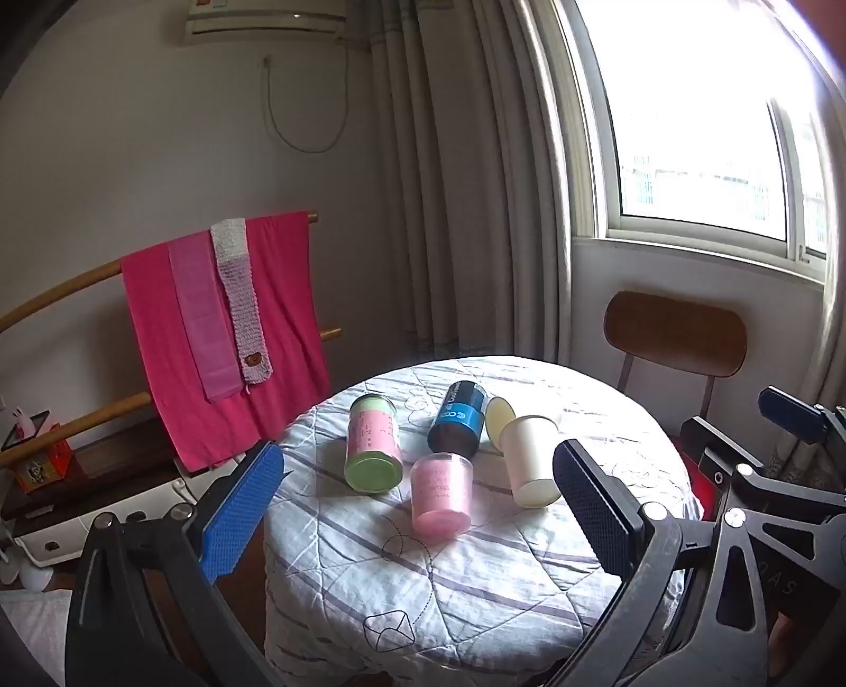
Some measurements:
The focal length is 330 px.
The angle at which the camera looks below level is 21 deg.
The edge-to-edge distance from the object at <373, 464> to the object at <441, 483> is 1.2 inches.
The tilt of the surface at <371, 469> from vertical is 3 deg.
